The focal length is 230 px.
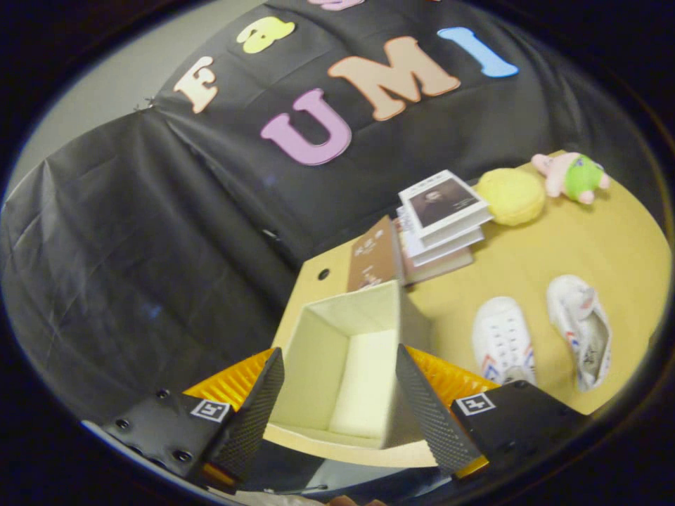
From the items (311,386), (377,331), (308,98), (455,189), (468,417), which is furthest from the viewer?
(308,98)

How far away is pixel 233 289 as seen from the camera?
2.851 feet

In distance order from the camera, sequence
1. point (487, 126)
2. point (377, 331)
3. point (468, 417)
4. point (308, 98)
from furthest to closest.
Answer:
point (308, 98) > point (487, 126) > point (377, 331) > point (468, 417)

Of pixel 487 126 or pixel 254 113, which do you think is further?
pixel 254 113

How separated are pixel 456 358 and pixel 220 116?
1.355 meters

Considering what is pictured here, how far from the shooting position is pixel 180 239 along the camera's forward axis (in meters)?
0.772

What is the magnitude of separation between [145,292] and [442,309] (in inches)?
34.89

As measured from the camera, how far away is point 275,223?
1.124m

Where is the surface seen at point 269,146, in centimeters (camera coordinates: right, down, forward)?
(-30.8, -55.7, 91.6)

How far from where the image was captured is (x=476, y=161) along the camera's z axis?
2.375 feet

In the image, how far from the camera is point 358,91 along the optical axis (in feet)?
2.182

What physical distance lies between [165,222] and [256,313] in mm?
585

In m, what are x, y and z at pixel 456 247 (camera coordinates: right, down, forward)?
(0.260, -0.015, 0.458)

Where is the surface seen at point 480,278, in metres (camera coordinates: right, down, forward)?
(0.297, 0.058, 0.412)

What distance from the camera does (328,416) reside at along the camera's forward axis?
0.339 meters

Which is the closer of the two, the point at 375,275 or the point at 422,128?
the point at 375,275

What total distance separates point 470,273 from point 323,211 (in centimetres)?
77.5

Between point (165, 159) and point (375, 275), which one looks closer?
point (375, 275)

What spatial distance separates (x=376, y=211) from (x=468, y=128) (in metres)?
0.590

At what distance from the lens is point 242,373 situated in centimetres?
9.9

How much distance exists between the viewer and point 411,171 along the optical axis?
33.62 inches

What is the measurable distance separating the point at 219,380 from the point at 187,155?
1248 millimetres

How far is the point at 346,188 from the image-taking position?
983 millimetres
